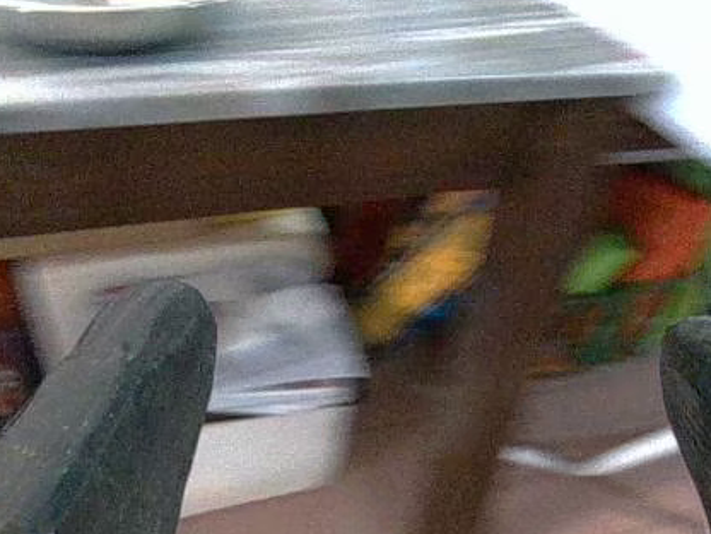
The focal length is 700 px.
<question>Nearer to camera: point x=332, y=519, or point x=144, y=478? Tell me briefly.</question>
<answer>Of point x=332, y=519 and point x=144, y=478, the camera is closer to point x=144, y=478.</answer>
<question>How far is point x=282, y=19 from where the picture was taken? Round it. Tell me briefly.</question>
<answer>The range from the camera to point x=282, y=19 is 17in.</answer>
<question>Where along the depth axis is point x=43, y=269, counting from the camera? Round it. Tell me briefly.</question>
<answer>The camera sees point x=43, y=269 at a depth of 35in.</answer>
<question>Report the depth value at point x=329, y=53. Round it. Tell me briefly.</question>
<answer>In camera coordinates, point x=329, y=53 has a depth of 16in.</answer>
<question>Using depth, how far is point x=43, y=269 from point x=329, y=53? Round it. Tell me briefly.</question>
<answer>Measured point to point, point x=43, y=269 and point x=329, y=53 are 24in apart.</answer>
